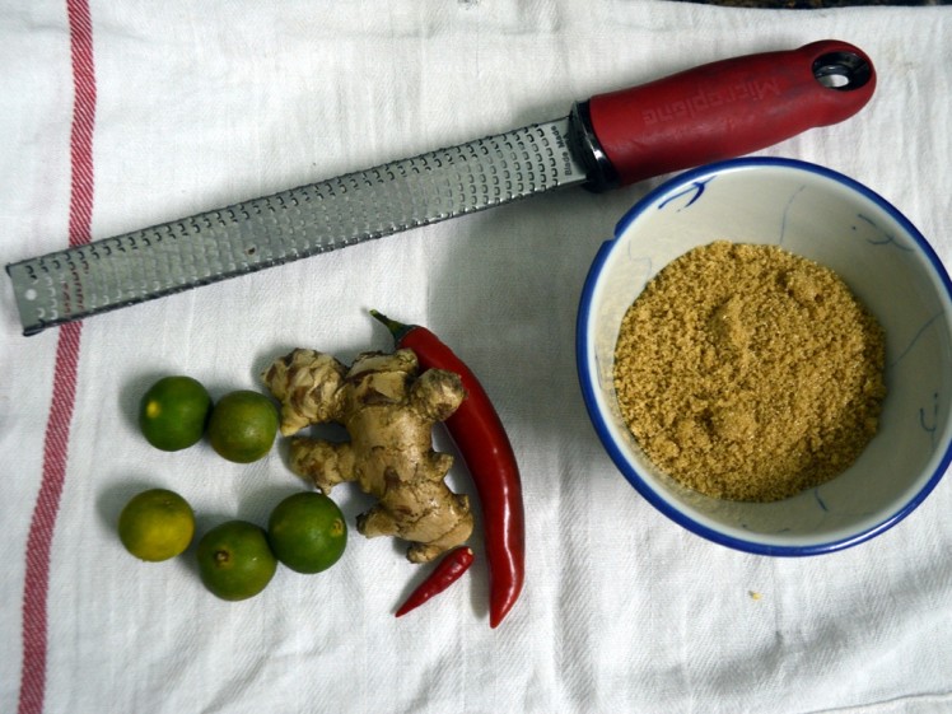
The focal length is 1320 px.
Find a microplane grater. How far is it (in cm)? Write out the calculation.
Pixel: (458, 180)
Endpoints: (19, 301), (872, 71)
Apparent size = sqrt((872 - 19)^2 + (301 - 71)^2) = 883 px
True size ≈ 32.6 cm
Distance from the camera = focal length * true size / apparent size = 1320 * 32.6 / 883 = 48.7 cm
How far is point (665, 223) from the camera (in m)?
0.47
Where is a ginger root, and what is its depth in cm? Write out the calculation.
Pixel: (377, 441)
Endpoints: (301, 349), (463, 542)
Apparent size = sqrt((463 - 301)^2 + (542 - 349)^2) = 252 px
True size ≈ 9.1 cm
Distance from the camera = focal length * true size / apparent size = 1320 * 9.1 / 252 = 47.7 cm
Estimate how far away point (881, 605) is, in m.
0.49
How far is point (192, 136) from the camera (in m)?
0.52
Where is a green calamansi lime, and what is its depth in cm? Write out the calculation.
Pixel: (307, 532)
Endpoints: (287, 498), (329, 567)
Apparent size = sqrt((329 - 287)^2 + (567 - 498)^2) = 81 px
True size ≈ 2.8 cm
Distance from the camera = focal length * true size / apparent size = 1320 * 2.8 / 81 = 45.6 cm
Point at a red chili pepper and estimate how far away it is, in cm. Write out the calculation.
Pixel: (483, 466)
Endpoints: (419, 326), (521, 591)
Apparent size = sqrt((521 - 419)^2 + (591 - 326)^2) = 284 px
True size ≈ 10.4 cm
Distance from the camera = focal length * true size / apparent size = 1320 * 10.4 / 284 = 48.3 cm
